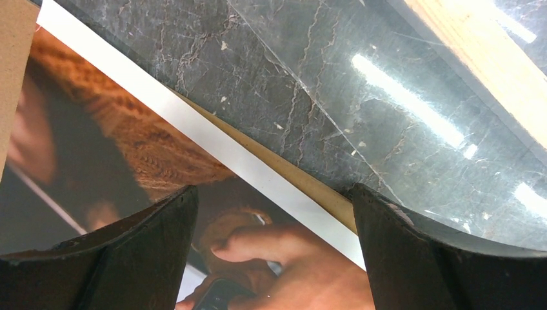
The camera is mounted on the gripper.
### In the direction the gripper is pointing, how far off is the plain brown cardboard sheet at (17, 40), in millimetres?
67 millimetres

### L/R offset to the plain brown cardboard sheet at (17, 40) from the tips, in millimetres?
left by 141 millimetres

